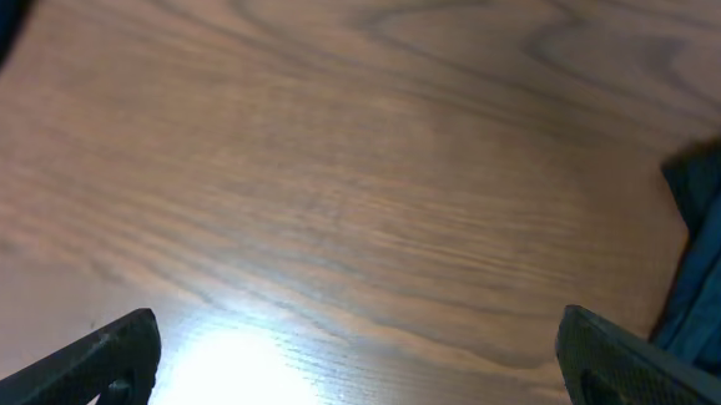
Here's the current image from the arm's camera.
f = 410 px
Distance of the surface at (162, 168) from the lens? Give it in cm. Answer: 31.8 cm.
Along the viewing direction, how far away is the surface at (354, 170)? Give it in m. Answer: 0.315 m.
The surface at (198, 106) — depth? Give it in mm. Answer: 319 mm.
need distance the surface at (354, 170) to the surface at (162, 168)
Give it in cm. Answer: 15.3 cm.
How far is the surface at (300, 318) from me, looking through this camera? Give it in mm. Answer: 311 mm.
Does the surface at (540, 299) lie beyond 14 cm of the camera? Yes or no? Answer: Yes.
